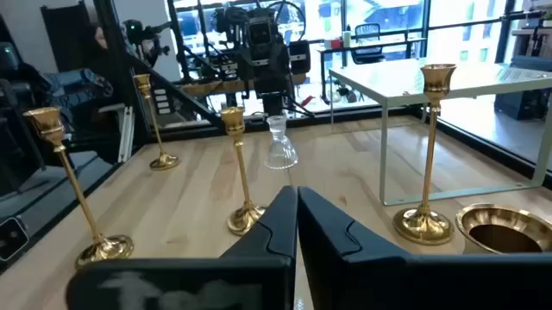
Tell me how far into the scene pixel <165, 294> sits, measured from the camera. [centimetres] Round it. 3 centimetres.
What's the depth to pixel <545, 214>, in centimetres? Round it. Close to 34 centimetres.
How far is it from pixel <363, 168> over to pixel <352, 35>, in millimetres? Roughly 4120 millimetres.
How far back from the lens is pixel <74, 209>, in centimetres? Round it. 47 centimetres, roughly.
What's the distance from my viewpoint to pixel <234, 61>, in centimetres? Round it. It's about 56 centimetres away.
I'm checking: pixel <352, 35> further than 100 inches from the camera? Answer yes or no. yes
